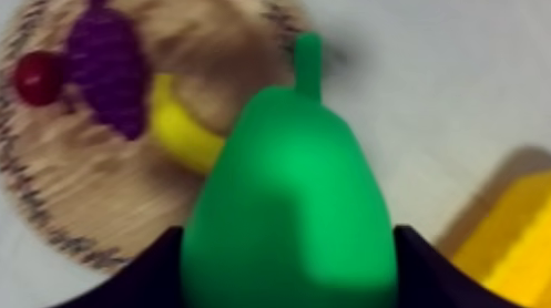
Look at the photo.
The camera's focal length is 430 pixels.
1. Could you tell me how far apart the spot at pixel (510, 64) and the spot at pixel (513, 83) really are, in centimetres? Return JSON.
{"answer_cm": 2.0}
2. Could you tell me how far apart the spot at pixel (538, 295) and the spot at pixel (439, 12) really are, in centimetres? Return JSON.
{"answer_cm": 31.7}
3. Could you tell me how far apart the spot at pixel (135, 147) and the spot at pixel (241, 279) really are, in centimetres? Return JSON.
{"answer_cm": 28.0}
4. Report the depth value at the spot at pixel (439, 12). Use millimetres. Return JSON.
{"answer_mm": 373}
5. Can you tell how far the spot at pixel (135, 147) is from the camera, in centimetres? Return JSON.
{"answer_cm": 35.0}
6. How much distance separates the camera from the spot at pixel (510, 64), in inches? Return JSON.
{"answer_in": 15.0}
